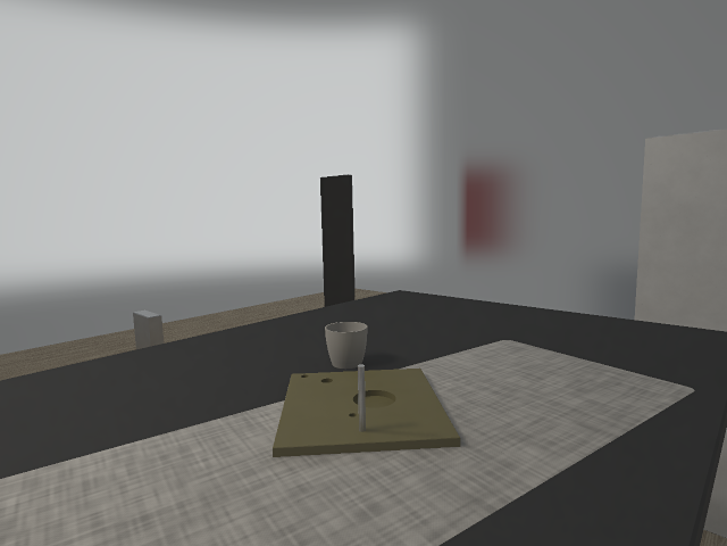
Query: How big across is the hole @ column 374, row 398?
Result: 0.043 metres
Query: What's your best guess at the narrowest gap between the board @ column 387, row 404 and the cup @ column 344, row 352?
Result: 0.028 metres
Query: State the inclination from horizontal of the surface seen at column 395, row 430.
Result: 0°
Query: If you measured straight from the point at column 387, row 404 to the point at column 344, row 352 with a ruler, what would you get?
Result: 0.116 metres
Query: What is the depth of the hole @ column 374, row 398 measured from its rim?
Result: 0.006 metres
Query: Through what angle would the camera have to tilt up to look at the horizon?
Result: 8°
